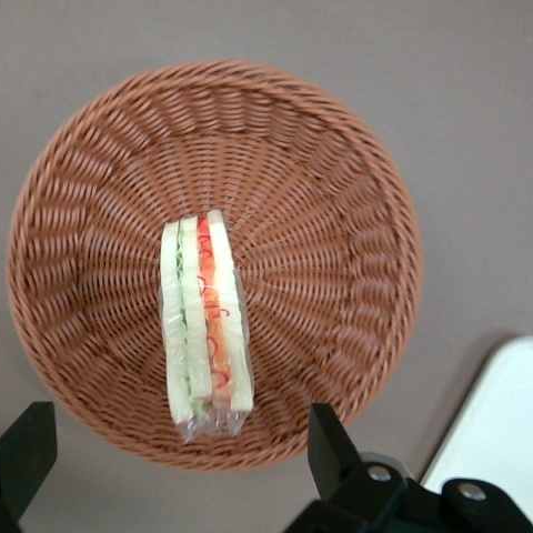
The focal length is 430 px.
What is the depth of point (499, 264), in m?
0.36
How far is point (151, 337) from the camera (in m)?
0.35
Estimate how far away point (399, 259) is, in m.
0.30
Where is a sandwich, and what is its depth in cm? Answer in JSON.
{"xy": [205, 322], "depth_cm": 26.7}
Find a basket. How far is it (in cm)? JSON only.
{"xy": [82, 222], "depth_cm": 34.2}
